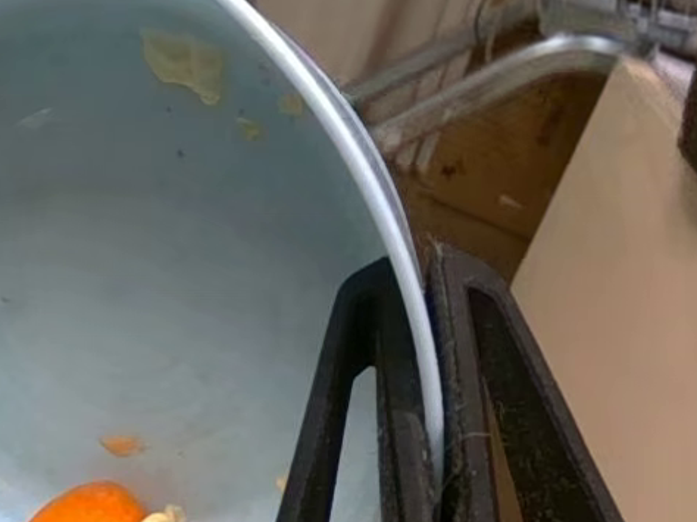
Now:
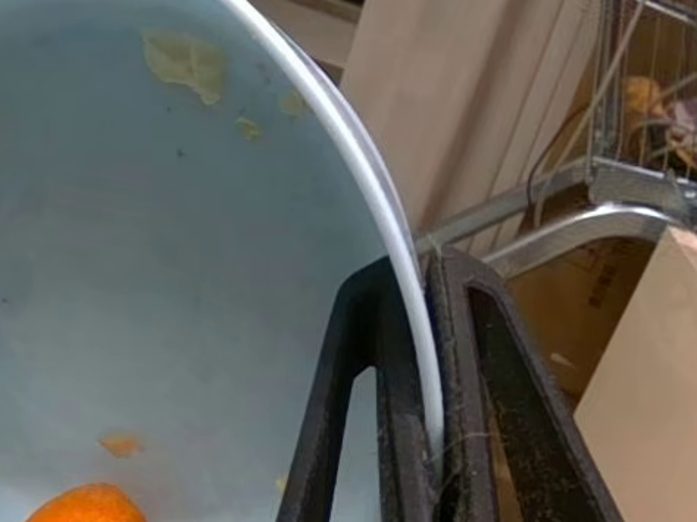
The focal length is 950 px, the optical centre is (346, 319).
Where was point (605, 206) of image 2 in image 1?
[556, 37]
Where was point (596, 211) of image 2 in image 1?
[546, 43]
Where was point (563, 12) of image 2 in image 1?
out of view
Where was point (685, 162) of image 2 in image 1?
out of view
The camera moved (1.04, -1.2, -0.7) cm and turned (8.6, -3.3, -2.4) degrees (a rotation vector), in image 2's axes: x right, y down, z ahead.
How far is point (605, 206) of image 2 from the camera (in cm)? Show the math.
In image 1: (556, 37)
Lens distortion: small
With the camera's turn undone = (556, 37) rotated by (-8.6, 3.3, 2.4) degrees = (615, 194)
Disparity in y = 194 − 206 = -12 px
Pixels from centre = 194 − 319 = -125 px
Depth = (focal length × move down − pixels from centre × move ahead) / disparity = (950 × (-1.2) − (-125) × (-0.7)) / (-12) = (-1140 − 87.5) / (-12) = -1227.5 / (-12) = 102.3 cm
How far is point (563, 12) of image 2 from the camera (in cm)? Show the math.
In image 1: out of view, so can't triangulate
Depth ≈ 152.5 cm
